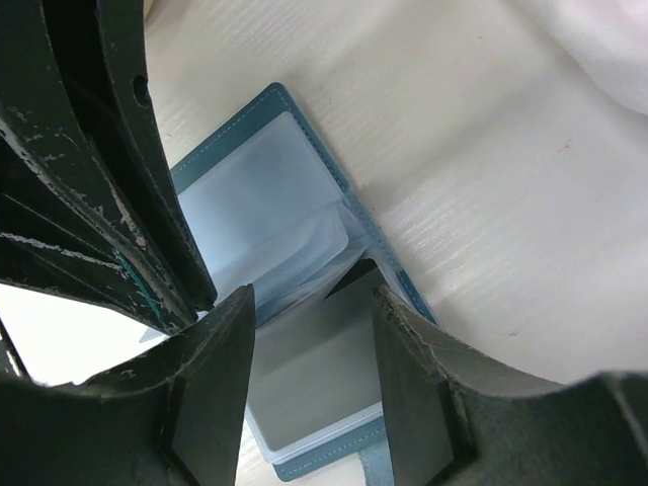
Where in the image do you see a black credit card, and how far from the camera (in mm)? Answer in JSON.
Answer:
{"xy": [316, 354], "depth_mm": 200}

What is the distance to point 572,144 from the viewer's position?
0.548 ft

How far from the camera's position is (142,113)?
128 millimetres

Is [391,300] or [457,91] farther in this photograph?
[457,91]

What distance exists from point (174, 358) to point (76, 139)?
0.064 m

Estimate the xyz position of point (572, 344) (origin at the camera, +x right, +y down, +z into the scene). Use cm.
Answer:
(9.6, 3.9, 16.9)

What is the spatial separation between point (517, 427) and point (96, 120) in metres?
0.122

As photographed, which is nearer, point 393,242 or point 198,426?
point 198,426

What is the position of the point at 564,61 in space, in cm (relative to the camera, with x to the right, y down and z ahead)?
(9.2, -6.9, 16.7)

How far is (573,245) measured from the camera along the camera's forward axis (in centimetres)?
16.8

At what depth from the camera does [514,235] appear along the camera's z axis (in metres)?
0.175

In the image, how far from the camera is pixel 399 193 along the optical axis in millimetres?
189

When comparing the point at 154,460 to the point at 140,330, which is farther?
the point at 140,330

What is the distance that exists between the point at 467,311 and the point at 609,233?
0.060 metres

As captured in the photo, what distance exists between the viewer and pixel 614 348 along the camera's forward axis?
0.541ft

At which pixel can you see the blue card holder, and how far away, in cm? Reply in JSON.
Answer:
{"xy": [265, 192], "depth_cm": 20.4}

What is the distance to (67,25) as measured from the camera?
0.103 metres

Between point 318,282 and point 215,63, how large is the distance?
121 mm

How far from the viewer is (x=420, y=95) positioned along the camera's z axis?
0.607 feet
